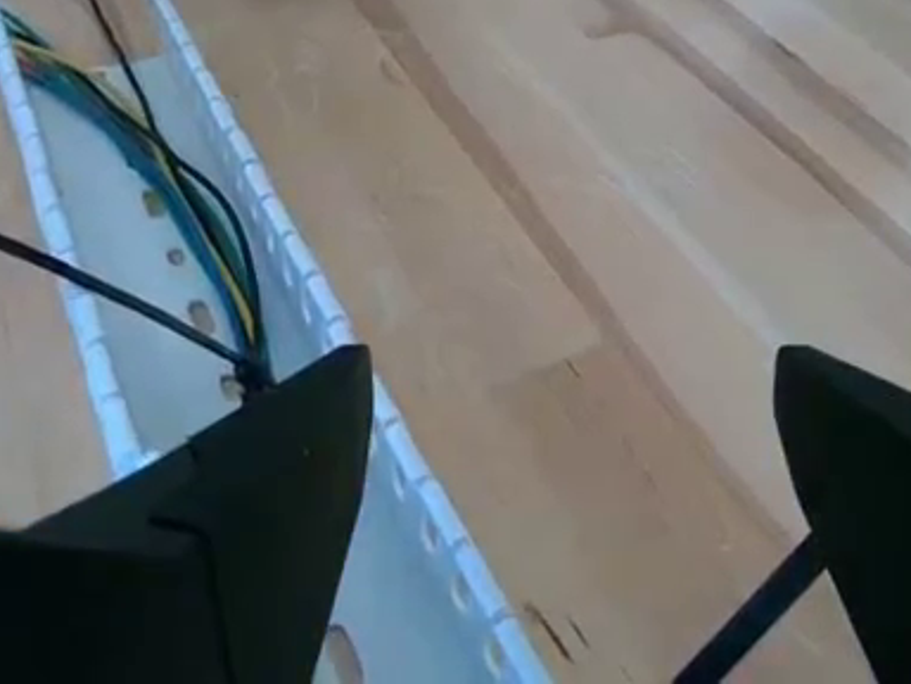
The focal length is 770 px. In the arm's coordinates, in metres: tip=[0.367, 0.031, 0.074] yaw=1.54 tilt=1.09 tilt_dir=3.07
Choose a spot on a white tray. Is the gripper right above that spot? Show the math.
White tray: at (425, 621)
Going straight down, the gripper lands at: (536, 602)
Error right in the picture ≈ -0.025 m
Error up in the picture ≈ -0.005 m
Picture right, in the arm's axes = (cos(yaw), sin(yaw)) = (cos(1.54), sin(1.54)) = (0.031, 1.000)
Picture up, in the arm's axes = (-sin(yaw), cos(yaw)) = (-1.000, 0.031)
Move = error right × picture right + error up × picture up = -0.025 × (0.031, 1.000) + (-0.005) × (-1.000, 0.031) = (0.004, -0.025) m
New position = tip + move = (0.367, 0.031) + (0.004, -0.025) = (0.371, 0.006) m
Length of the move = √(0.004² + (-0.025)²) = 0.025 m
Lined up (within 0.02 m)? 0.025 ≥ 0.02, so no
